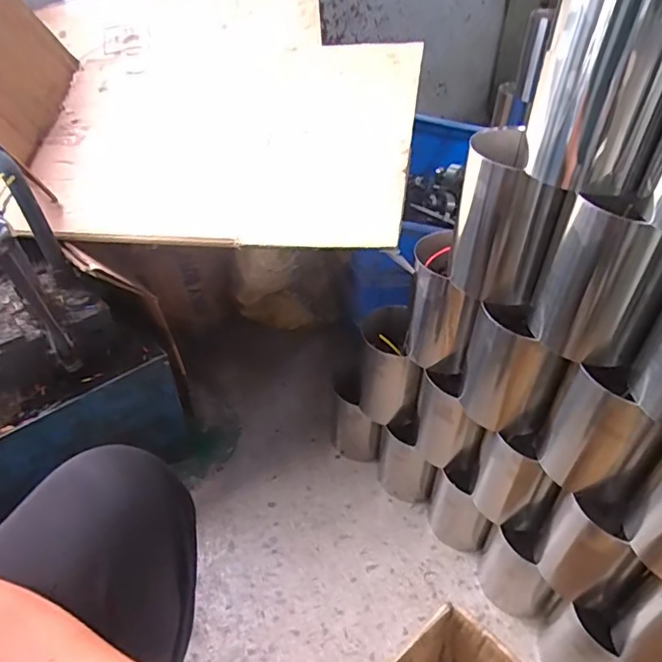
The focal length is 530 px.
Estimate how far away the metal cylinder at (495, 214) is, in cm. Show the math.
Edge pixels: (506, 127), (476, 300)
Actual span ≈ 20.3 cm
Span in pixels = √((506 - 476)² + (300 - 127)²) = 176 px
Depth = focal length × actual span / span in pixels = 530 × 20.3 / 176 = 61.1 cm
